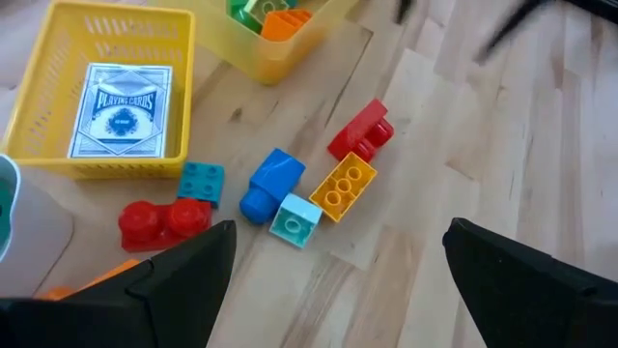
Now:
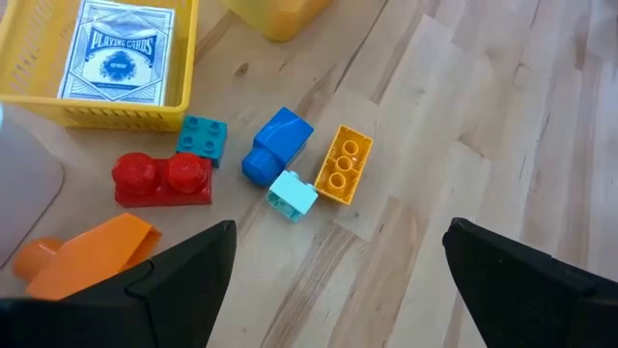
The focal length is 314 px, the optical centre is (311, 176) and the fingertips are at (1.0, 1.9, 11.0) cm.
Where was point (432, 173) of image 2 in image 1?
[423, 199]
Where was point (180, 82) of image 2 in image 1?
[178, 133]
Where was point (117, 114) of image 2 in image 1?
[122, 167]
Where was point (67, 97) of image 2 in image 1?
[76, 154]
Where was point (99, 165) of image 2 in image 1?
[107, 215]
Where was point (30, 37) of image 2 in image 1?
[42, 101]
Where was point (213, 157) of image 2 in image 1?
[212, 199]
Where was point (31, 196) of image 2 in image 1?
[44, 249]
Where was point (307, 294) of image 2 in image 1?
[309, 325]
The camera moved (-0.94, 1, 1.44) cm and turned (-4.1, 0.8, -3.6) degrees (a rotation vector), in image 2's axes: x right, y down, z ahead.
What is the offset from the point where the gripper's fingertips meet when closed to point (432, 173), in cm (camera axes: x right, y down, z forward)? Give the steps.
Same point in image 1: (423, 199)
Lens distortion: small
Corrected for the turn = (423, 199) rotated by (4.1, -0.8, 3.6) degrees = (417, 183)
Shift in x = 417 − 432 = -15 px
Pixels from centre = 417 − 311 = 106 px
Depth = (focal length × move right − pixels from centre × move ahead) / shift = (314 × (-0.94) − 106 × 1.44) / (-15) = (-295.16 − 152.64) / (-15) = -447.8 / (-15) = 29.9 cm
Right of the camera = (x − centre x) × depth / focal length = (432 − 311) × 29.9 / 314 = 11.5 cm
Down from the camera = (y − centre y) × depth / focal length = (173 − 176) × 29.9 / 314 = -0.3 cm
Offset = (right, down, depth) − fingertips = (11.5, -0.3, 29.9) − (1.0, 1.9, 11.0) = (10.5, -2.2, 18.9) cm
Between the fingers? no
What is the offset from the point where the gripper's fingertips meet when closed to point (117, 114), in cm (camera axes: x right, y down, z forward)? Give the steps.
Same point in image 1: (122, 167)
Lens distortion: small
Corrected for the turn = (122, 167) rotated by (4.1, -0.8, 3.6) degrees = (116, 132)
Shift in y = 132 − 114 = 18 px
Pixels from centre = 132 − 176 = -44 px
Depth = (focal length × move down − pixels from centre × move ahead) / shift = (314 × 1 − (-44) × 1.44) / 18 = (314 − (-63.36)) / 18 = 377.36 / 18 = 21.0 cm
Right of the camera ≈ -13.2 cm
Down from the camera ≈ -4.2 cm
Offset = (right, down, depth) − fingertips = (-13.2, -4.2, 21.0) − (1.0, 1.9, 11.0) = (-14.2, -6.1, 10.0) cm
Between the fingers? no
